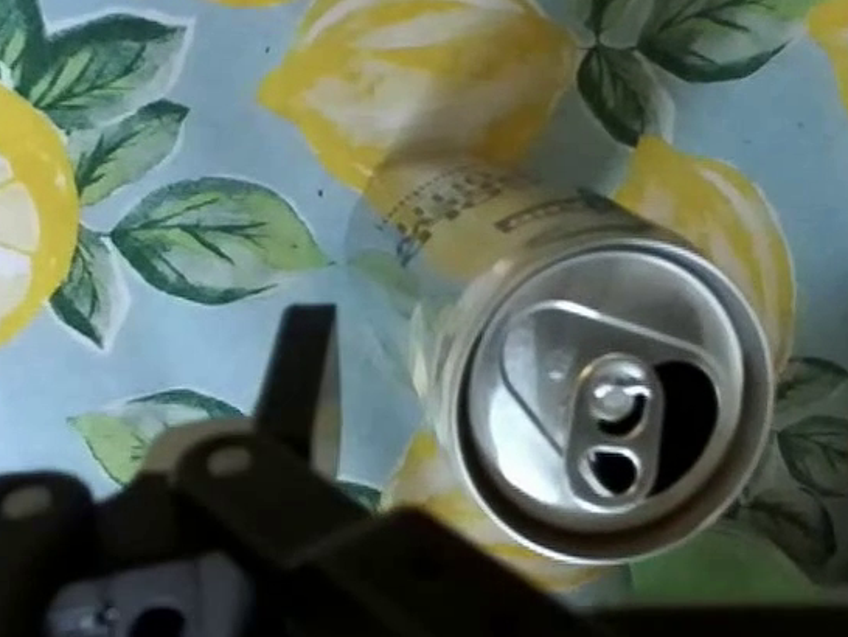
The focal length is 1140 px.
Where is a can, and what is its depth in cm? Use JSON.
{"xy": [572, 337], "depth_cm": 18.2}
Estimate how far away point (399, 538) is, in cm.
9.5
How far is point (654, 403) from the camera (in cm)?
18.2
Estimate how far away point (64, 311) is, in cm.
31.4
